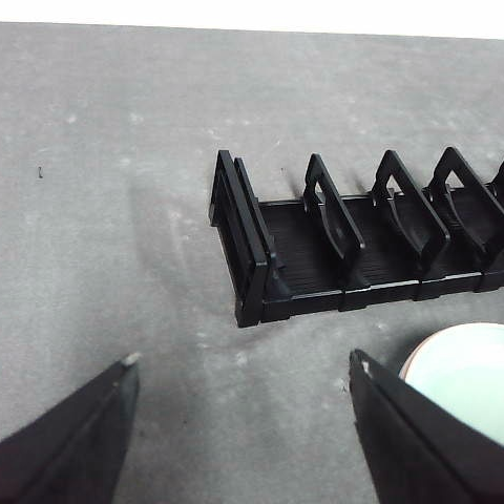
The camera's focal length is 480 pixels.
With respect to the fingers, the black dish rack seen at (322, 251) is located on the right.
For the fingers to point right at the green plate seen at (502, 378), the wrist-cam view says move down.
The approach-axis offset between the TCP and the green plate is 21.1 centimeters.
Looking through the camera, the black dish rack seen at (322, 251) is about 41.8 centimeters away.
For alignment with the green plate, the direction of travel is right.
